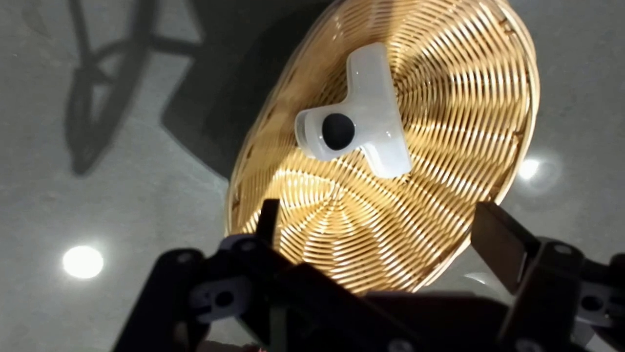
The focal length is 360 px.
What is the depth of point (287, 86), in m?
0.192
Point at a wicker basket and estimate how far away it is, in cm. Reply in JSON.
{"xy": [376, 229], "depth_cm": 28.7}
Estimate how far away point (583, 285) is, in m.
0.099
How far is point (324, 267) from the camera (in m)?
0.278
